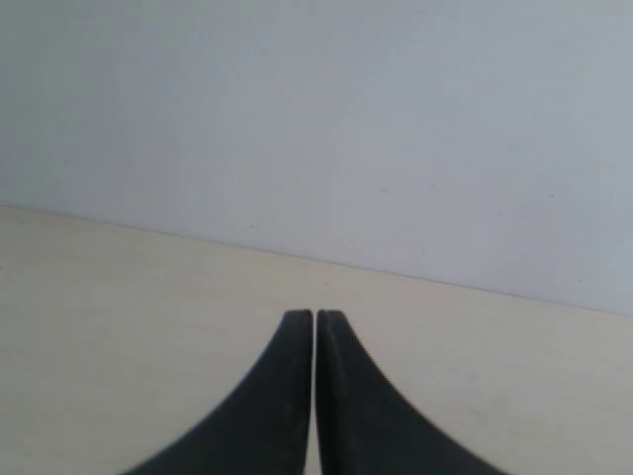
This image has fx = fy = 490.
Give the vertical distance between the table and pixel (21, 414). It's 0.0 inches up.
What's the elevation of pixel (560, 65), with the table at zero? Its height is 12.8 inches.
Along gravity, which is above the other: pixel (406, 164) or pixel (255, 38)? It's pixel (255, 38).
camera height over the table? The camera is at 12.1 inches.
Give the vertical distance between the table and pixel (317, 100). It's 9.0 inches up.
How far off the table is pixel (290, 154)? It's 6.0 inches up.
